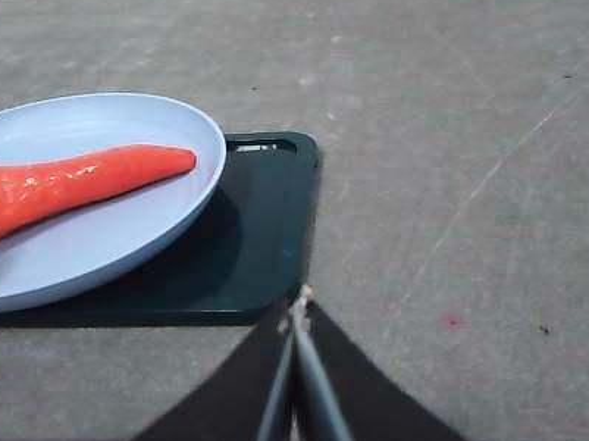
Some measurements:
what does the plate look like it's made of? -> Smooth plastic, by the look
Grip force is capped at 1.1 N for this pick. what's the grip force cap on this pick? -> The grip force cap is 1.1 N.
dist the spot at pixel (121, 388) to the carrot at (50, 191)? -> 4.7 inches
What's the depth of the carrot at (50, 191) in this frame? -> 13.4 inches
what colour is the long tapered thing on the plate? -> Red
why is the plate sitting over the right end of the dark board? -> It isn't, the plate is over the left part of the board.
